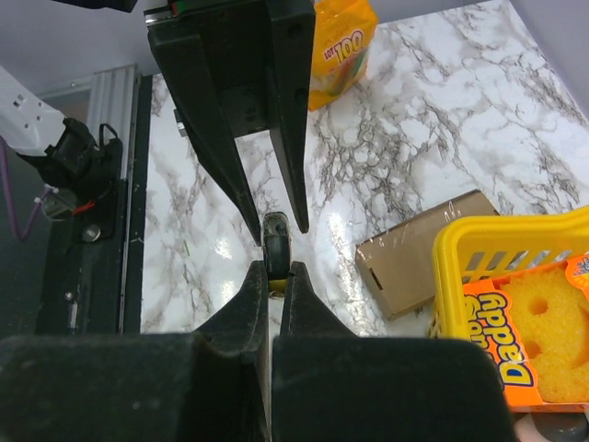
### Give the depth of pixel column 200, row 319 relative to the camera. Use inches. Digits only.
20

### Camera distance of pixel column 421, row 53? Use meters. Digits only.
0.65

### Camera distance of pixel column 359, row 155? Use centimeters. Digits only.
58

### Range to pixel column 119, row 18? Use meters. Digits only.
0.66

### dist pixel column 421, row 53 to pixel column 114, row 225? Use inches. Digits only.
24

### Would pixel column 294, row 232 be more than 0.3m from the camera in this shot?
Yes.

